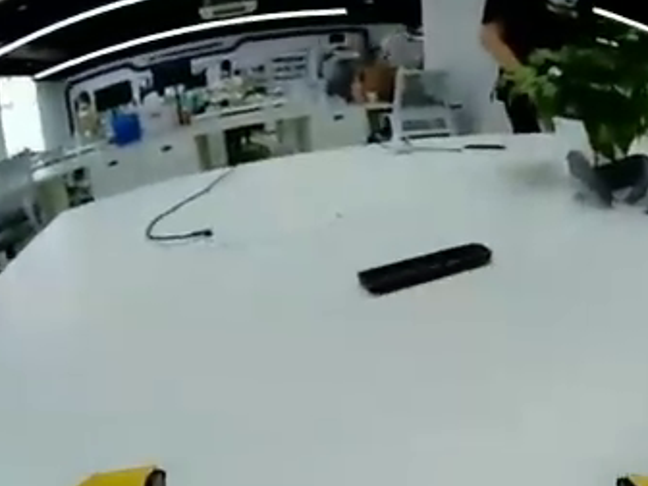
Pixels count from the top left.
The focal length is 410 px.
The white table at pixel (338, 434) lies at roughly 24.5 cm from the camera.
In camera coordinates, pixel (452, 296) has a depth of 37.9 cm.
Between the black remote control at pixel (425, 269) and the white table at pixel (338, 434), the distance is 21.8 cm.
